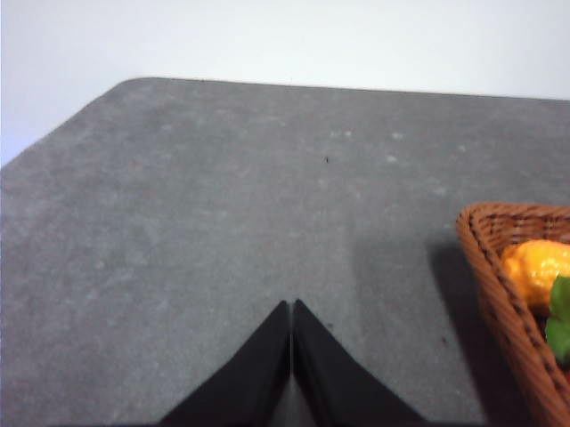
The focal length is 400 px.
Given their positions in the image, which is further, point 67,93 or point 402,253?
point 67,93

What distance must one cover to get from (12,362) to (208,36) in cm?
59.1

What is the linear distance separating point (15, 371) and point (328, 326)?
0.624 feet

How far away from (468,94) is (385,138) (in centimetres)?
28.2

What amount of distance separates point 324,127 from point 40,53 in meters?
0.53

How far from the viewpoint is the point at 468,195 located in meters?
0.43

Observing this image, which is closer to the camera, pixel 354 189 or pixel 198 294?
pixel 198 294

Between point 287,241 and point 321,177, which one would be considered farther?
point 321,177

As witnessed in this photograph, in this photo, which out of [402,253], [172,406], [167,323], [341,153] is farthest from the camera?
[341,153]

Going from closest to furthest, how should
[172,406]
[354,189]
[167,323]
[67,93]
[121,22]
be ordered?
[172,406], [167,323], [354,189], [121,22], [67,93]

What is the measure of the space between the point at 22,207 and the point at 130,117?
233mm

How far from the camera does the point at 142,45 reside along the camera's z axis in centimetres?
69.8

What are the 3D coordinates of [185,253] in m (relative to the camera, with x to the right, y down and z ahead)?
(-0.090, 0.034, 0.331)

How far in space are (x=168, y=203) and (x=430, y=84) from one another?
534mm

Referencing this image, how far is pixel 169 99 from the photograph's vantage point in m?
0.64

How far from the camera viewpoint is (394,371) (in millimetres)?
250

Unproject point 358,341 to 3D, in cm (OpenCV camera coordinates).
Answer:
(4.1, 8.5, 26.7)

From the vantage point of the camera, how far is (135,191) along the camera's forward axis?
405mm

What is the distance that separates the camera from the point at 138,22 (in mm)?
678

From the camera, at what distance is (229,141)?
514 millimetres

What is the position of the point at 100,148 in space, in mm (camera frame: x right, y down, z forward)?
(-232, -77, 481)

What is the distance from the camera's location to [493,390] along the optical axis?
0.24 metres

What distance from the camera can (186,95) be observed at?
26.13 inches
